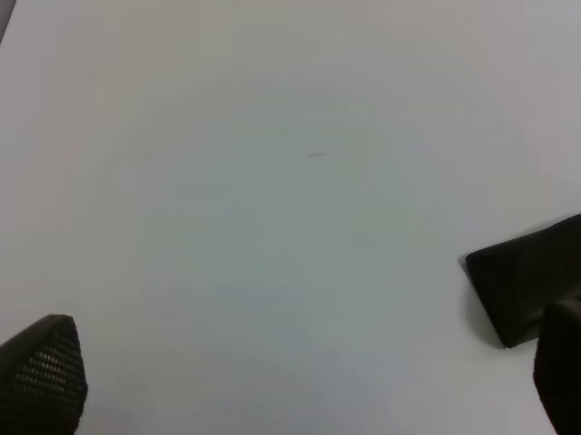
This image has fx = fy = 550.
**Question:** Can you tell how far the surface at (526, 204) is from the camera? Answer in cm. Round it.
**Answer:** Depth: 43 centimeters.

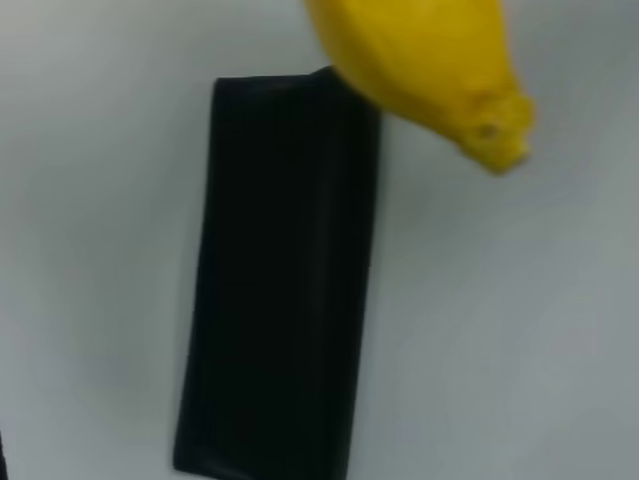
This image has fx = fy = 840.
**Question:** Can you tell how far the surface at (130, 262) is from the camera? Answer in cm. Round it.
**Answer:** Depth: 35 centimeters.

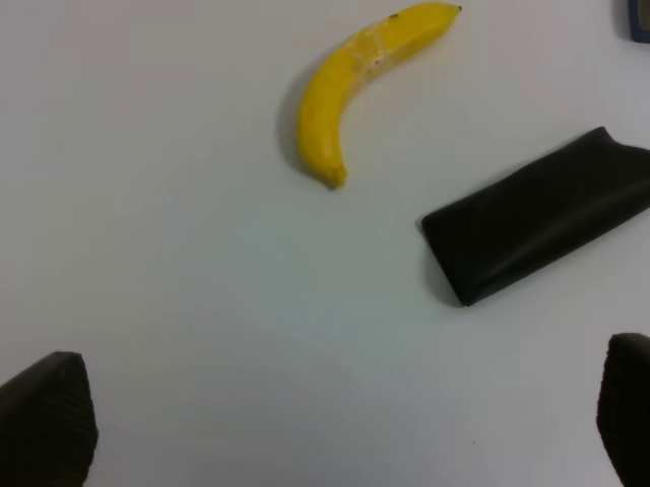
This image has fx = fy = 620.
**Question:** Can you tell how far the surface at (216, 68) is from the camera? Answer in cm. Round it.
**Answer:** Depth: 48 centimeters.

